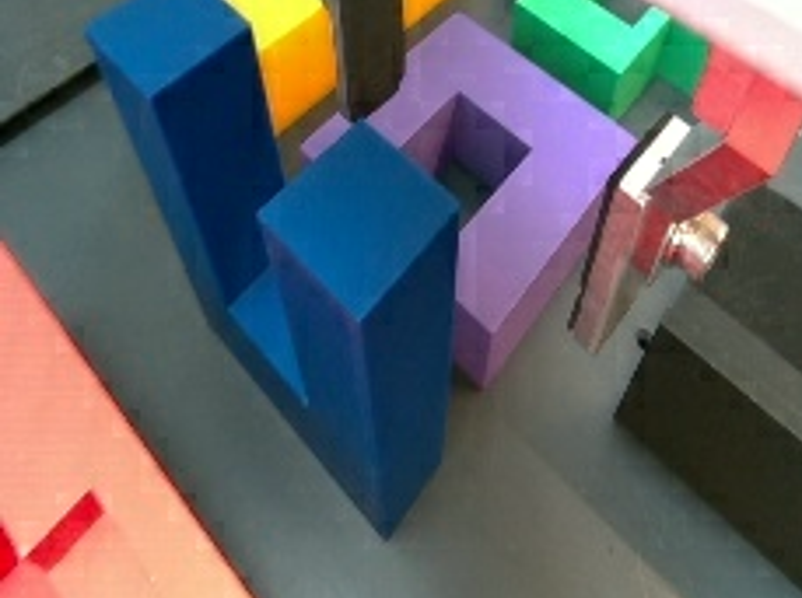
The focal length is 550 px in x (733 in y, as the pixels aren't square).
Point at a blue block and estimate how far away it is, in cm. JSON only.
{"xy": [362, 246], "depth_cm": 10.9}
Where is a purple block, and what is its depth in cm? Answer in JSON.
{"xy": [464, 96], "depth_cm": 23.8}
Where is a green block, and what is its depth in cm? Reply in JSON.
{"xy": [562, 26], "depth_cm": 26.2}
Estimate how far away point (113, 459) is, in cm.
13.5
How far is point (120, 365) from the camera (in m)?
0.208
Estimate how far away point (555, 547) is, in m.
0.184
